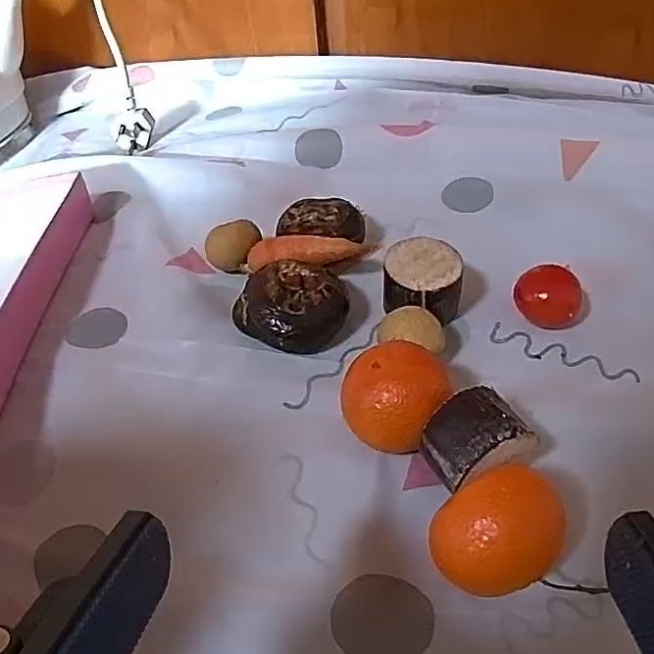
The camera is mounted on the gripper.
If the glossy red tomato at (549, 295) tows the carrot behind it, which way is the pair heading in the image, left or right? Answer: right
Approaching the glossy red tomato at (549, 295) to sweep it over to the carrot: come at it from the right or left, in camera terms? Answer: right
